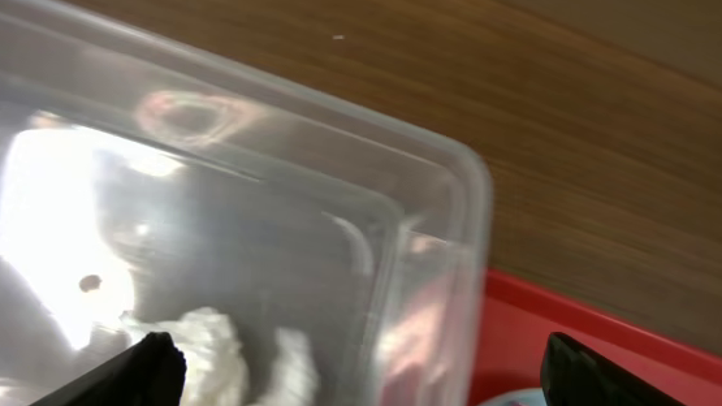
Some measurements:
how far the point at column 16, row 405 from the tissue at column 213, row 361
(Unit: centimetres) Just the number. Answer: 10.7
Would you say the point at column 686, row 337 or the tissue at column 213, row 361 is farther from the camera? Answer: point at column 686, row 337
The point at column 70, row 249 is further than the point at column 440, row 401 by how much in centimetres? Just the number. Answer: 8.1
Estimate the distance from the camera to the point at column 16, row 405. (Unit: centimetres) Just the number. Answer: 20.2
depth of the point at column 69, row 319
(Unit: centimetres) Just the number. Answer: 21.6
Quick sanity check: the point at column 249, row 254 more than 34cm out from the camera? Answer: No
